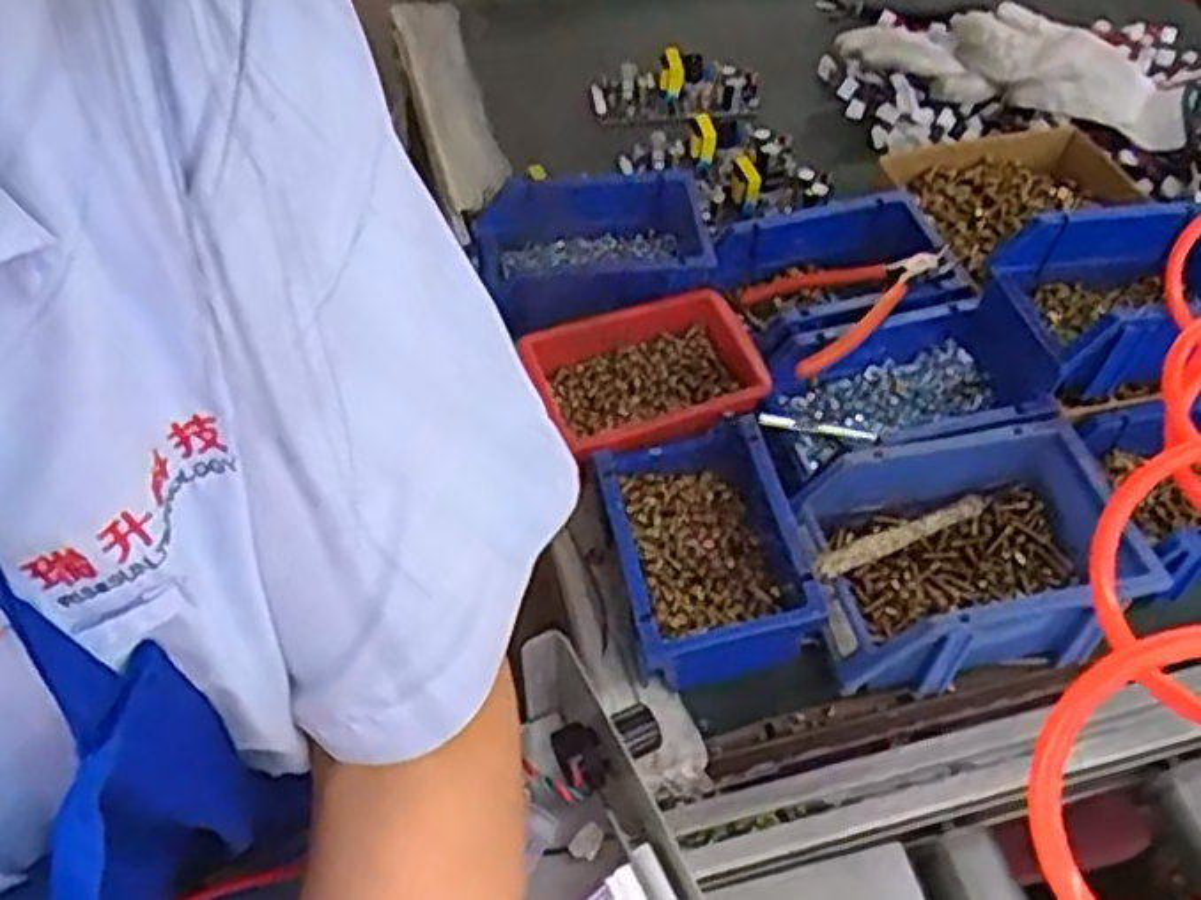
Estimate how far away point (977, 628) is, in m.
0.609
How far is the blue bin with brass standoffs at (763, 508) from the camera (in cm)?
64.1
